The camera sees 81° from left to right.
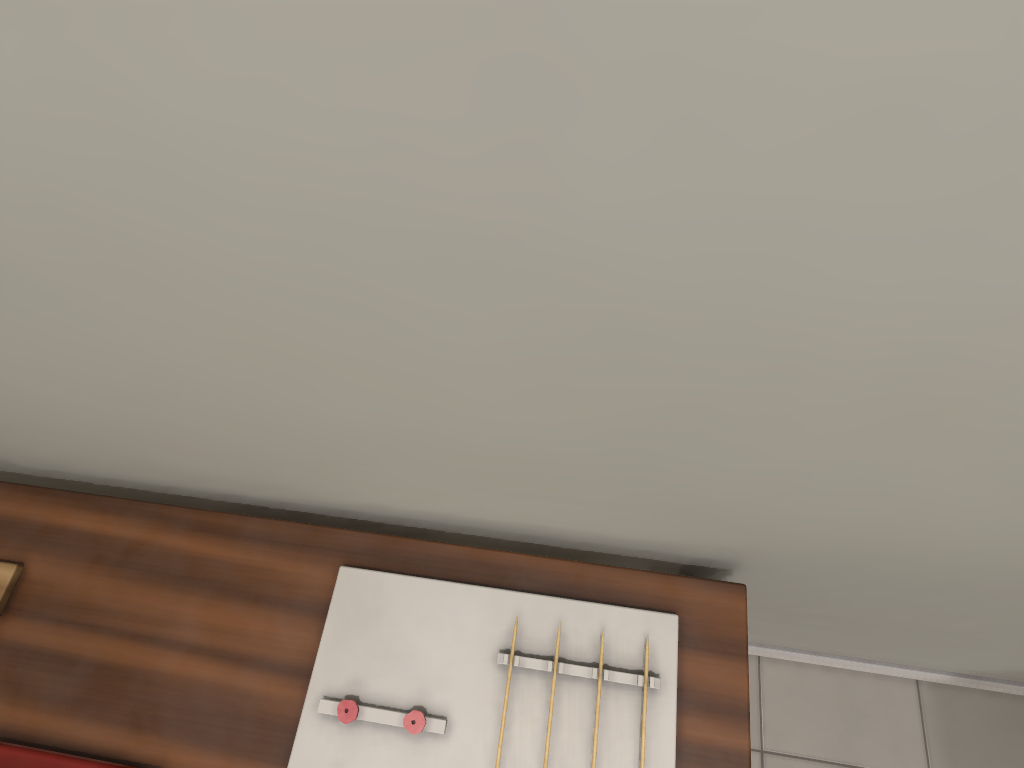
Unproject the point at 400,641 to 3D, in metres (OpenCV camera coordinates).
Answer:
(-0.095, 0.218, 0.507)

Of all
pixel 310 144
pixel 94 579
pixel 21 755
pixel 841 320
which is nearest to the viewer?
pixel 310 144

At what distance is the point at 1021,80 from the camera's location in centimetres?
12.0

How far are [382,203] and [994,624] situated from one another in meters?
0.776

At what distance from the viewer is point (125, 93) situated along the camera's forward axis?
0.156m

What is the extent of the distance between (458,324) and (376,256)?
1.81 inches

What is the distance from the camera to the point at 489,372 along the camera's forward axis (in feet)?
0.891

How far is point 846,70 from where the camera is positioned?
123mm

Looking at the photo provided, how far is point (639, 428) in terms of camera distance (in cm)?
30.4

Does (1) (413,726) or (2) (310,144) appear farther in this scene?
(1) (413,726)

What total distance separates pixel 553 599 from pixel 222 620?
0.966ft

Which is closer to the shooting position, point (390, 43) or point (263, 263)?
point (390, 43)

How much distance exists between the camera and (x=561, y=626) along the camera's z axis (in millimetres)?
506

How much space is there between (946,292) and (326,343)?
23.2cm

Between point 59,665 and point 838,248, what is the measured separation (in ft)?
2.181

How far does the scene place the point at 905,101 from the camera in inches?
5.02

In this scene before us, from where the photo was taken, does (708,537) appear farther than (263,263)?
Yes

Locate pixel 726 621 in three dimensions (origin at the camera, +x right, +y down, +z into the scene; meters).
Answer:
(0.183, 0.203, 0.511)

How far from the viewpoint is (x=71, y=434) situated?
0.478 m

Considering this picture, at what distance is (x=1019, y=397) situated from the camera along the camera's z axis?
0.226 meters

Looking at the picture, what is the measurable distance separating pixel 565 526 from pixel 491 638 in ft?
0.368

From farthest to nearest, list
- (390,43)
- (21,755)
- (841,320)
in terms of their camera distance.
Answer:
(21,755), (841,320), (390,43)

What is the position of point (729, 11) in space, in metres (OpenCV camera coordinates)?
(0.042, -0.072, 0.116)
